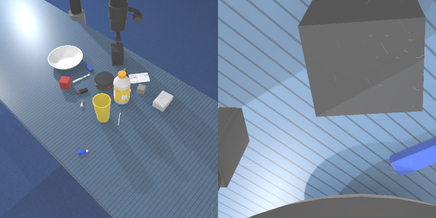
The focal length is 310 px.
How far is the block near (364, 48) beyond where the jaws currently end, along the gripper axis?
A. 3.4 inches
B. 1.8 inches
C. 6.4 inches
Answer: B
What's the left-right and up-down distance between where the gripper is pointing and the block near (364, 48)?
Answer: Right: 0.0 inches, up: 0.4 inches
